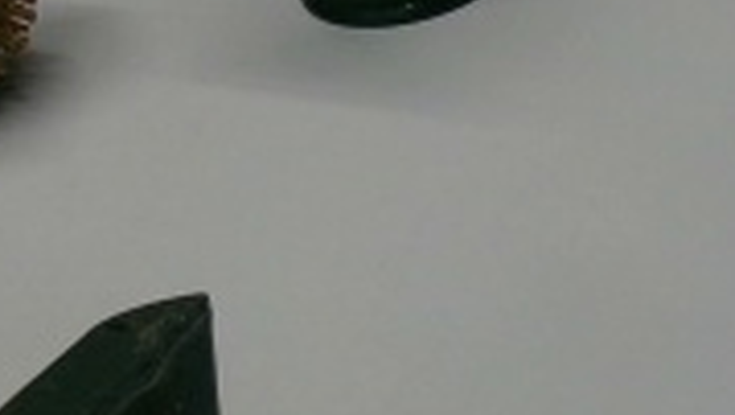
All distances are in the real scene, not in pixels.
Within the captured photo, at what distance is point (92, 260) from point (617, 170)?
14.7 centimetres

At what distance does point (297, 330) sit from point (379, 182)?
0.06 m

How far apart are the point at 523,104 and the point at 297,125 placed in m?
0.07

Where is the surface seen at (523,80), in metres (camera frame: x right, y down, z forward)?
(0.049, -0.039, 0.275)

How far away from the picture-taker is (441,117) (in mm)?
271

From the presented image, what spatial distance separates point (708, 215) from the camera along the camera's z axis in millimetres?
211

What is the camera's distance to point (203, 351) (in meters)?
0.09

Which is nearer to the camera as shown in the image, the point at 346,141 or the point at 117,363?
the point at 117,363

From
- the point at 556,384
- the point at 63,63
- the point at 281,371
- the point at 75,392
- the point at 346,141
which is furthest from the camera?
the point at 63,63

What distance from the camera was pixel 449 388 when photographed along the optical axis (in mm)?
192

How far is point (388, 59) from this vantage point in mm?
305

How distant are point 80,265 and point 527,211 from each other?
12.5 cm

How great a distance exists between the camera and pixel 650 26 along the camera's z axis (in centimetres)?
28.1

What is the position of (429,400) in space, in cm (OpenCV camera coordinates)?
(1.4, 4.2, 19.0)

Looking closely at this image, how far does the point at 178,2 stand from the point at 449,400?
0.806ft

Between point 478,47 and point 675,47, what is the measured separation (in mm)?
64

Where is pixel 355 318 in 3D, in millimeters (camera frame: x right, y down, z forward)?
(-2, 27, 215)

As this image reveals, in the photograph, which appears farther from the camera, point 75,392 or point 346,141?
point 346,141

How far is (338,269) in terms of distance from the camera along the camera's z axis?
0.757 feet

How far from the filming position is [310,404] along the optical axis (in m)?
0.20

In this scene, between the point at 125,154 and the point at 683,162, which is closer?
the point at 683,162

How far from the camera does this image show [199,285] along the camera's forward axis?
24.0 centimetres

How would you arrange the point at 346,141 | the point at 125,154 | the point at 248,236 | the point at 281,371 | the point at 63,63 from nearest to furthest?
1. the point at 281,371
2. the point at 248,236
3. the point at 346,141
4. the point at 125,154
5. the point at 63,63
